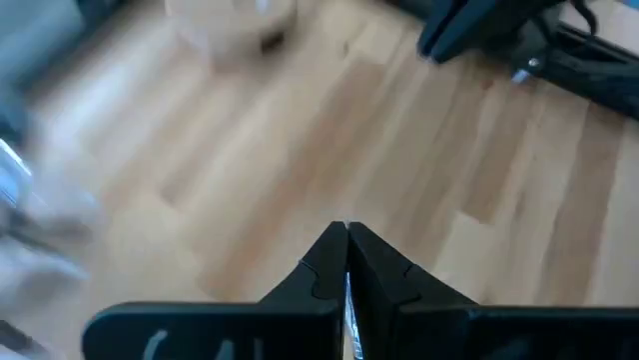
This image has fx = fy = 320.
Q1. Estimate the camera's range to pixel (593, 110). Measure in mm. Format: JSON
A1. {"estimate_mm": 330}

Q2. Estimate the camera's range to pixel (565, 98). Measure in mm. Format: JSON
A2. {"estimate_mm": 333}

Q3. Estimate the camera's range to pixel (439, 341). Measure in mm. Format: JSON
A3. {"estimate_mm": 45}

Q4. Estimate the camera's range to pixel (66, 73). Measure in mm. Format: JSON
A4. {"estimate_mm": 302}

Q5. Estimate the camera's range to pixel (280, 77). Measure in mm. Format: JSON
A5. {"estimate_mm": 317}

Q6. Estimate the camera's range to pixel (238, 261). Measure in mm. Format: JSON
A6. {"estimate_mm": 257}

